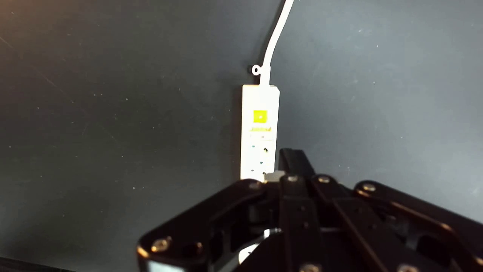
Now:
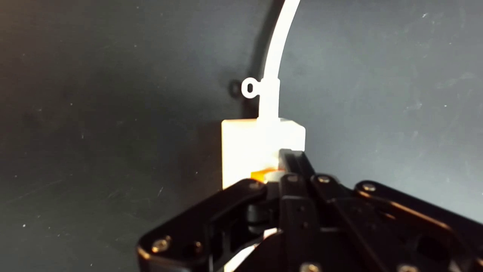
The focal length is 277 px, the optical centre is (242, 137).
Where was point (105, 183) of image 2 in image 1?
[187, 111]
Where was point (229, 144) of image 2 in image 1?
[244, 96]
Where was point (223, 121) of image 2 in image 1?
[243, 85]
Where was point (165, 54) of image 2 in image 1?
[216, 52]
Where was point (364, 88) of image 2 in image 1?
[321, 70]
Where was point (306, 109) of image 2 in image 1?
[287, 80]
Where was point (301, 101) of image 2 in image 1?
[284, 76]
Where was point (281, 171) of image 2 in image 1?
moved
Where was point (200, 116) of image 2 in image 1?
[232, 82]
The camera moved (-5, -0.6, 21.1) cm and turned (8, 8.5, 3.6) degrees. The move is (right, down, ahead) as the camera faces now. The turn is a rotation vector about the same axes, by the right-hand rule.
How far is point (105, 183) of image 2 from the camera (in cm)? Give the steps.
In image 1: (187, 111)
Lens distortion: small
With the camera's turn undone = (187, 111) rotated by (-8, -8.5, -3.6) degrees = (142, 155)
Parallax in x = 142 − 105 = 37 px
Pixels from centre = 142 − 242 = -100 px
Depth = (focal length × move right − pixels from centre × move ahead) ÷ parallax = (277 × (-5) − (-100) × 21.1) ÷ 37 = (-1385 − (-2110)) ÷ 37 = 725 ÷ 37 = 19.6 cm
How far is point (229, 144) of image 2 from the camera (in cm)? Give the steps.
In image 1: (244, 96)
Lens distortion: small
With the camera's turn undone = (244, 96) rotated by (-8, -8.5, -3.6) degrees = (201, 136)
Parallax in x = 201 − 229 = -28 px
Pixels from centre = 201 − 242 = -41 px
Depth = (focal length × move right − pixels from centre × move ahead) ÷ parallax = (277 × (-5) − (-41) × 21.1) ÷ (-28) = (-1385 − (-865.1)) ÷ (-28) = -519.9 ÷ (-28) = 18.6 cm
